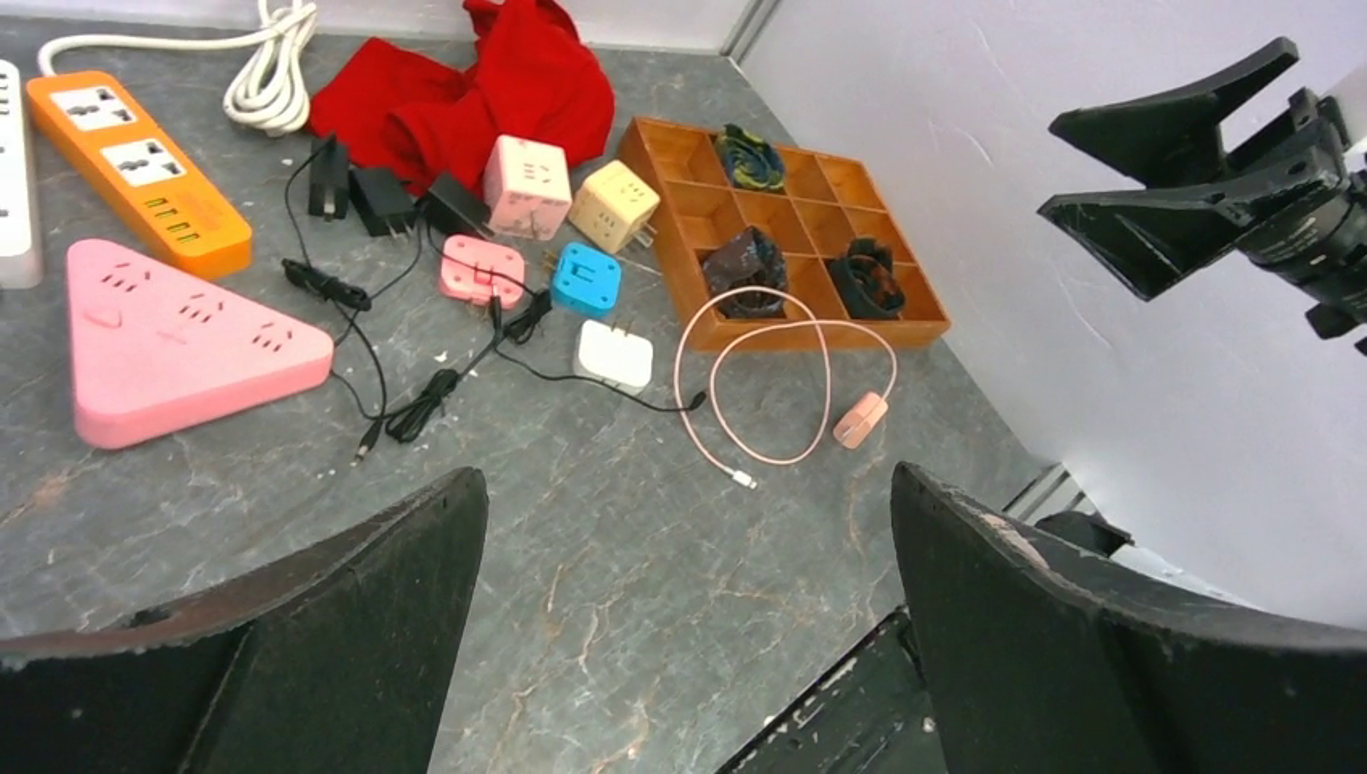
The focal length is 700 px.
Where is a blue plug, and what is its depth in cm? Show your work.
Pixel: (585, 282)
Edges: (556, 268), (617, 293)
Apparent span = sqrt((617 - 556)^2 + (293 - 268)^2) = 66 px
Physical span ≈ 5.7 cm
Distance = focal length * physical span / apparent span = 700 * 5.7 / 66 = 60.5 cm
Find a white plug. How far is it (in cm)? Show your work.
Pixel: (614, 355)
Edges: (578, 346), (650, 370)
Apparent span = sqrt((650 - 578)^2 + (370 - 346)^2) = 76 px
Physical span ≈ 6.4 cm
Distance = focal length * physical span / apparent span = 700 * 6.4 / 76 = 58.9 cm
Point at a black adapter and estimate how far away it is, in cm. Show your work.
Pixel: (386, 210)
Edges: (368, 168), (396, 235)
Apparent span = sqrt((396 - 368)^2 + (235 - 168)^2) = 73 px
Physical span ≈ 5.6 cm
Distance = focal length * physical span / apparent span = 700 * 5.6 / 73 = 53.7 cm
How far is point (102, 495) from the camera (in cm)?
37.7
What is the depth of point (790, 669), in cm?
53.0
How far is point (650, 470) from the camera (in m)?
0.56
